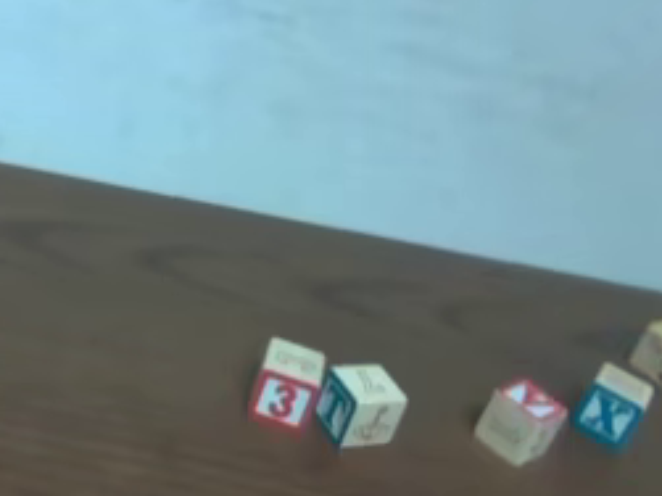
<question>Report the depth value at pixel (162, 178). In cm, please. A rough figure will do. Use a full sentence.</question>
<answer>From the viewpoint of this photo, pixel (162, 178) is 59 centimetres away.</answer>
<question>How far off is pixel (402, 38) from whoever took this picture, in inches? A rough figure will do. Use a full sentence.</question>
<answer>Looking through the camera, pixel (402, 38) is about 23 inches away.</answer>
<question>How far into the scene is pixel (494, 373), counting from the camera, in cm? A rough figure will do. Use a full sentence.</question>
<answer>Measured from the camera, pixel (494, 373) is 54 centimetres away.</answer>
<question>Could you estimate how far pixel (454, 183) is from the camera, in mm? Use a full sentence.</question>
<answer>From where the picture was taken, pixel (454, 183) is about 649 millimetres away.</answer>
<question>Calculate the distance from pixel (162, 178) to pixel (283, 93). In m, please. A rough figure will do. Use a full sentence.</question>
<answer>Pixel (283, 93) lies at a distance from pixel (162, 178) of about 0.10 metres.</answer>
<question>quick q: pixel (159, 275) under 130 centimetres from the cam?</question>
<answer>yes</answer>
